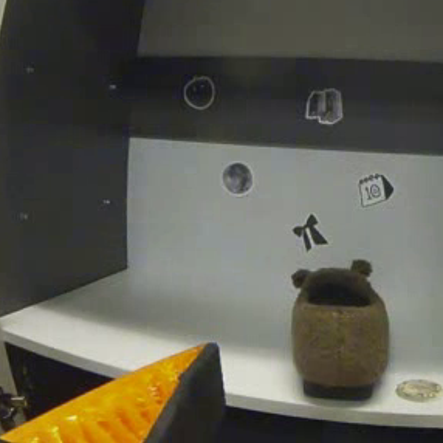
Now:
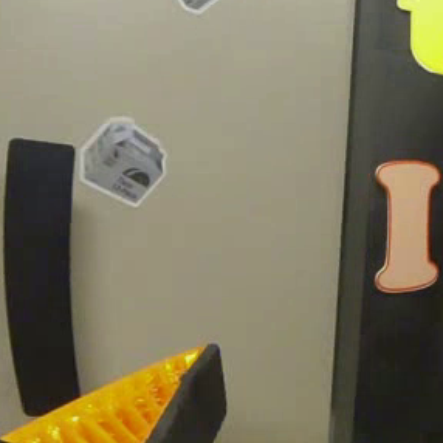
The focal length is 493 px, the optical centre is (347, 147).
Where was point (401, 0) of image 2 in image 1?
out of view
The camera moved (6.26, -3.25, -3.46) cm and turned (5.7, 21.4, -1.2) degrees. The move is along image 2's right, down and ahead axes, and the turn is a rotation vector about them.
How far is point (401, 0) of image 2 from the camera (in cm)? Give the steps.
Match in image 1: out of view, so can't triangulate
Depth ≈ 111.3 cm
